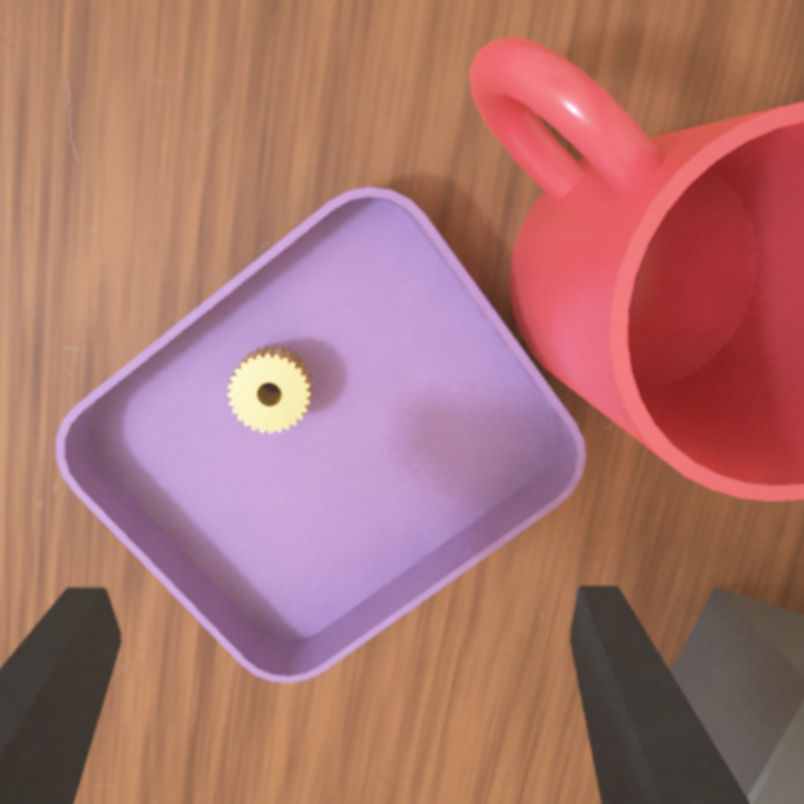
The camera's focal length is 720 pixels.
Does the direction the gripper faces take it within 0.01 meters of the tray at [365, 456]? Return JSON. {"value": false}
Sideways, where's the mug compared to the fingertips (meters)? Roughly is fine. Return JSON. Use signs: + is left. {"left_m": -0.10}
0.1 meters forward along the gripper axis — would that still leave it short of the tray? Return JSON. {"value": false}
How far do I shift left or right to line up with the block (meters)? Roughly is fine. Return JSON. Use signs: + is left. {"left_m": -0.11}
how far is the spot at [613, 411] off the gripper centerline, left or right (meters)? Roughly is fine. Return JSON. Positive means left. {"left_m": -0.05}
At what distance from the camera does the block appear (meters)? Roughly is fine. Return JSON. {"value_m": 0.18}
